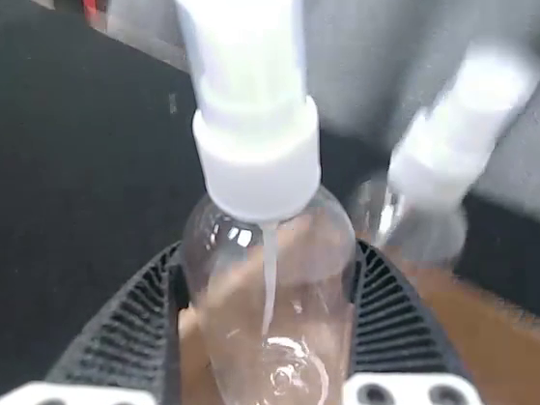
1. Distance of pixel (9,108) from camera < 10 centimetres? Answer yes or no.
No.
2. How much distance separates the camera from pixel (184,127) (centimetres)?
32.1 centimetres.
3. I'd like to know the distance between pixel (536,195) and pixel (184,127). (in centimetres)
33.4 centimetres.
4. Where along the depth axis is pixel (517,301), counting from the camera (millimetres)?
240 millimetres.
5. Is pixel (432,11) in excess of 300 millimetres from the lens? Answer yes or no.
Yes.
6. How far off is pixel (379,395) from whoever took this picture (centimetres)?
8.0 centimetres.
